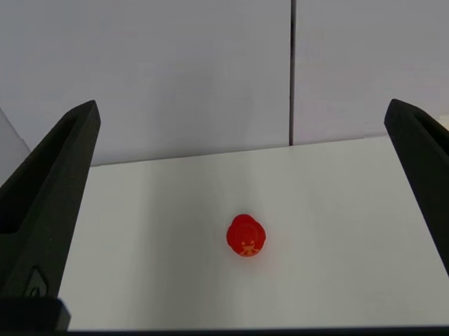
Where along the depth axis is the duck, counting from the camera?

approximately 442 mm

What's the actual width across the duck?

approximately 47 mm

